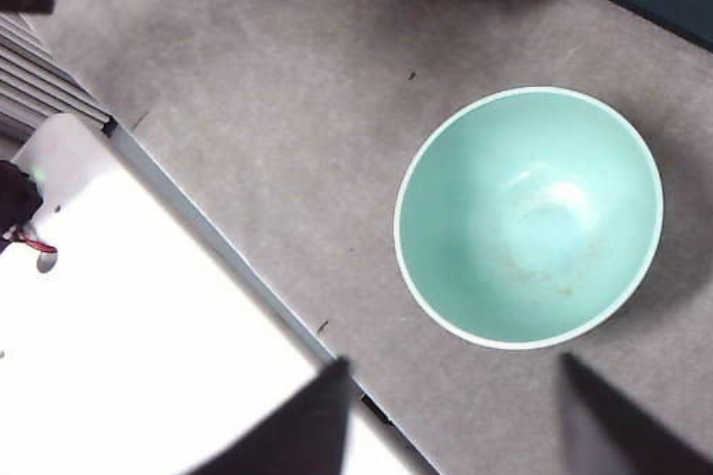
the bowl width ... 12 cm
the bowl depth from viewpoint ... 33 cm
